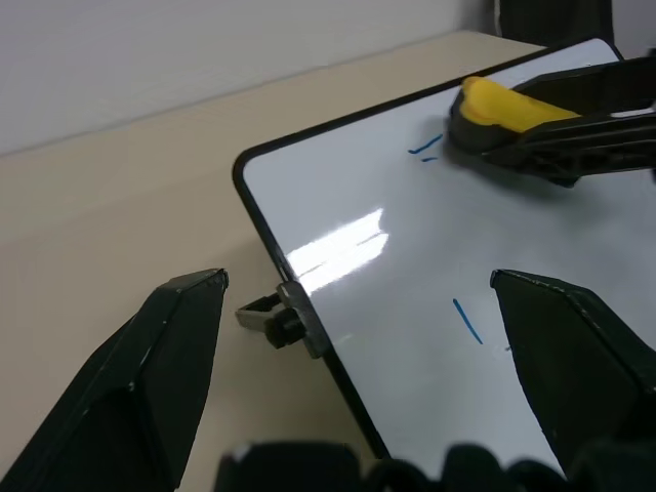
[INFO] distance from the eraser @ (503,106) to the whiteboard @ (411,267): 8.3 cm
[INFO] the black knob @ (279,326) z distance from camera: 16.5 cm
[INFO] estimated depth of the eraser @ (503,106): 17.8 cm
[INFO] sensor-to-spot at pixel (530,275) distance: 9.5 cm
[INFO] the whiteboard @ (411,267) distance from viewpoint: 19.0 cm
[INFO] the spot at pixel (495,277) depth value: 10.6 cm
